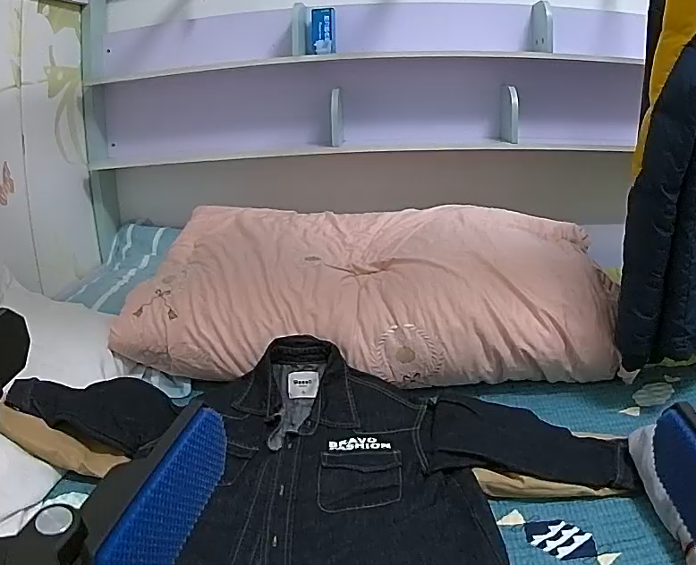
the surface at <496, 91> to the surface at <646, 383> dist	0.83m.
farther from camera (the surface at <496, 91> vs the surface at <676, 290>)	The surface at <496, 91>.
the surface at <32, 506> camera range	0.67m.
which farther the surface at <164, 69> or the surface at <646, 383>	The surface at <164, 69>.
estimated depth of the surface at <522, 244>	1.03m.
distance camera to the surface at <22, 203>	1.16m.
